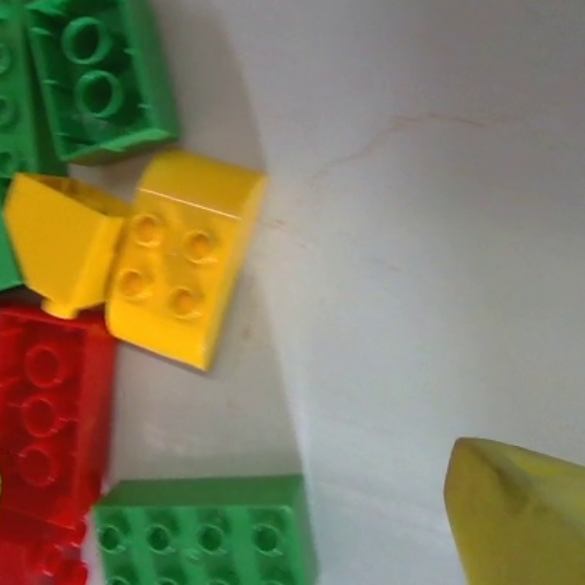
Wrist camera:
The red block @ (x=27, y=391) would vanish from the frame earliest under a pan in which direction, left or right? right
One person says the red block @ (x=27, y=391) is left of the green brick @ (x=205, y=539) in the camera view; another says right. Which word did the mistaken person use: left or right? right
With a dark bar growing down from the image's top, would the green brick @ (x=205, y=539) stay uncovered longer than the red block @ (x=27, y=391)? yes
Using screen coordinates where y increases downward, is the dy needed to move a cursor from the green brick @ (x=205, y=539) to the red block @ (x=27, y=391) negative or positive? negative
